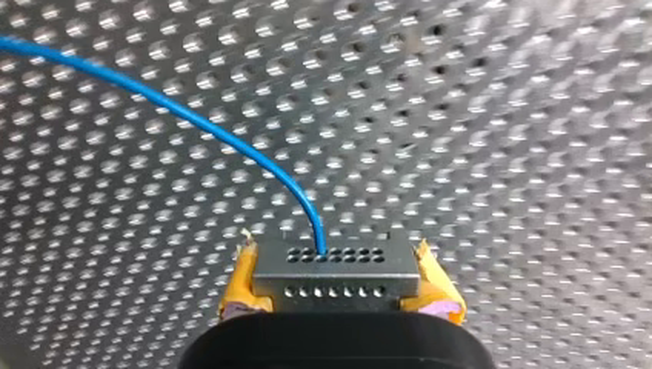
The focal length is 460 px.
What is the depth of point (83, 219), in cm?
31.4
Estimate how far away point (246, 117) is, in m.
0.260
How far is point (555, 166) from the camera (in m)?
0.255
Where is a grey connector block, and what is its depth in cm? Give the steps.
Position in the image: (354, 280)
Edges: (254, 276), (417, 272)
Size in pixels = √((417 − 254)² + (276 − 272)²) = 163 px
True size ≈ 4.0 cm
Depth = focal length × true size / size in pixels = 460 × 4.0 / 163 = 11.3 cm
